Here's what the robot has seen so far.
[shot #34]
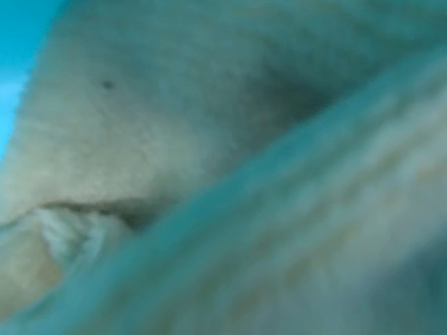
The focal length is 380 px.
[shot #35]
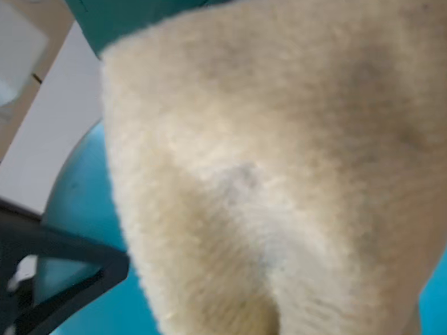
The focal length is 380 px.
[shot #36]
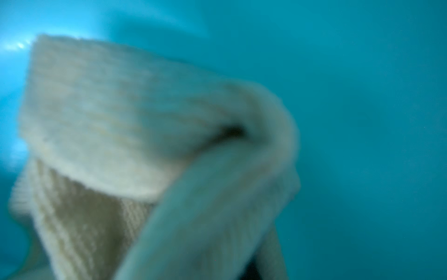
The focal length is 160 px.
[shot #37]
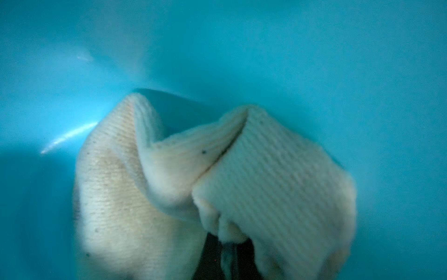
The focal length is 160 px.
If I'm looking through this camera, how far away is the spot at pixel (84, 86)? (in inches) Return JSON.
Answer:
{"value_in": 3.0}
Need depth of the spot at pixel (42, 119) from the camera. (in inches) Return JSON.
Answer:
{"value_in": 3.1}
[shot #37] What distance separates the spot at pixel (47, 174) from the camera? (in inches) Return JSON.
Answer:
{"value_in": 3.4}
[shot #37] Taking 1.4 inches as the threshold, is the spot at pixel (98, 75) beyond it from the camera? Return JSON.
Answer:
{"value": true}
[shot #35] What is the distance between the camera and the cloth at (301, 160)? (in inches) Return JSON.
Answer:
{"value_in": 2.3}
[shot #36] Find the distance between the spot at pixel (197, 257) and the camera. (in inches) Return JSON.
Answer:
{"value_in": 3.1}
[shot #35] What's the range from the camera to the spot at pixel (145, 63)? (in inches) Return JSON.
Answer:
{"value_in": 2.8}
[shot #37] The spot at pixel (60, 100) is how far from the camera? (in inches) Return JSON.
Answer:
{"value_in": 3.1}
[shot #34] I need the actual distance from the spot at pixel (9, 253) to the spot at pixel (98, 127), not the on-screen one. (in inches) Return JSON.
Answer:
{"value_in": 1.4}
